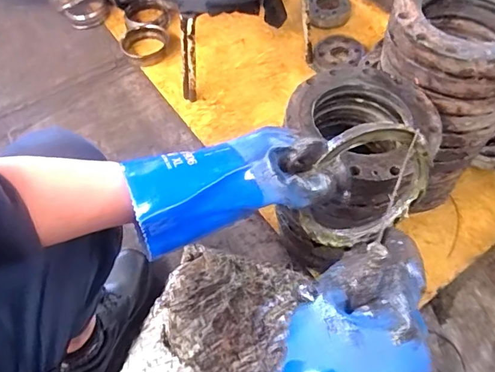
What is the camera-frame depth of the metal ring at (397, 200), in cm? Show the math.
Opposite edges: (391, 123), (337, 249)
Actual span across the view ≈ 14.8 cm
Span in pixels = sqrt((391 - 337)^2 + (249 - 123)^2) = 137 px
Focal length ≈ 440 px
Distance from the camera = focal length * actual span / span in pixels = 440 * 14.8 / 137 = 47.5 cm
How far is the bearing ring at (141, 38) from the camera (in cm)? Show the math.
Opposite edges: (120, 43), (169, 43)
Actual span across the view ≈ 14.1 cm
Span in pixels = 169 - 120 = 49 px
Distance from the camera = focal length * actual span / span in pixels = 440 * 14.1 / 49 = 126.6 cm
